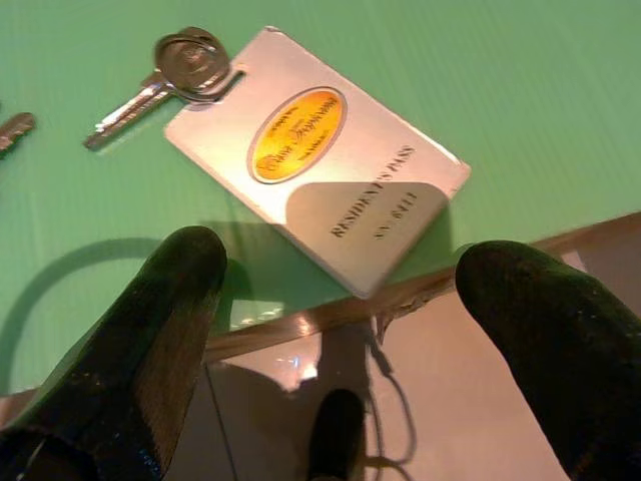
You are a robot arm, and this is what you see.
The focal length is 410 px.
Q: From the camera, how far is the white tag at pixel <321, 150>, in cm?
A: 12.7
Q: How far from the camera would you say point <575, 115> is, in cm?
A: 12.8
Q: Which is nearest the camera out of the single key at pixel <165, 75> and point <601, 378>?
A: point <601, 378>
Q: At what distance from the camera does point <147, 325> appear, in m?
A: 0.065
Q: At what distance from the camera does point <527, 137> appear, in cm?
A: 12.7
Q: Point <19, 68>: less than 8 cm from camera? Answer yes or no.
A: No.
